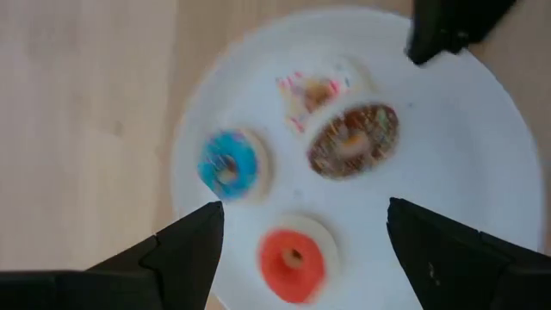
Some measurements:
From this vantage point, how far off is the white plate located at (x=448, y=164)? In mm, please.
137 mm.
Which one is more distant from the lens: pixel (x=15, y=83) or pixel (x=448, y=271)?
Pixel (x=15, y=83).
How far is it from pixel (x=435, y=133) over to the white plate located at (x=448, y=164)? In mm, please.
16 mm.
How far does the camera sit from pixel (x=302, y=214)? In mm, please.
169 mm.
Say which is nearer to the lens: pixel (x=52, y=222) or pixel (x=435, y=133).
Pixel (x=435, y=133).
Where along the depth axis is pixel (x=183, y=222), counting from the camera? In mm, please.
84 mm.
